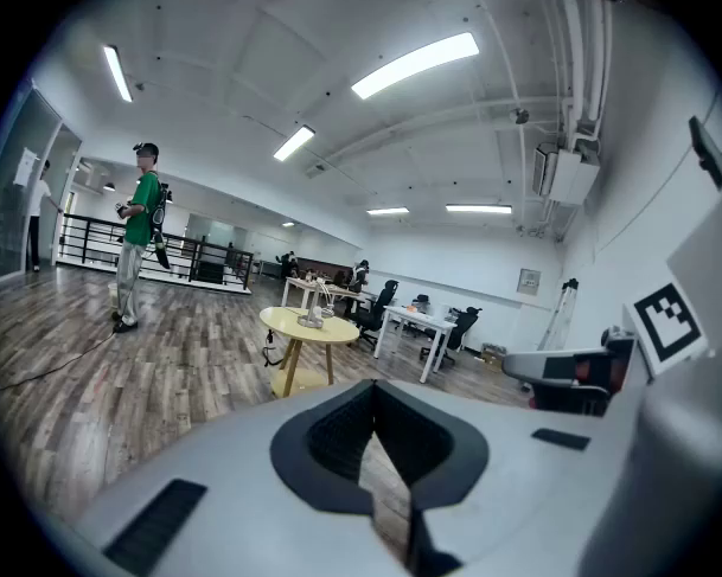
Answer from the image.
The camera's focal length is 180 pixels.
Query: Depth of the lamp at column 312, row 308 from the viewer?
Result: 0.99 m
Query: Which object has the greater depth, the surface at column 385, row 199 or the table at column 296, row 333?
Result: the surface at column 385, row 199
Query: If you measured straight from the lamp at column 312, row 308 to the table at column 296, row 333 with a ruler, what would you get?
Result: 0.20 m
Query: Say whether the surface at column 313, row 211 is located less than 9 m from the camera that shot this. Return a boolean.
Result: true
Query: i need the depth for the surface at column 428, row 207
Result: 4.26 m
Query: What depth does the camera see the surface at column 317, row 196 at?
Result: 4.77 m
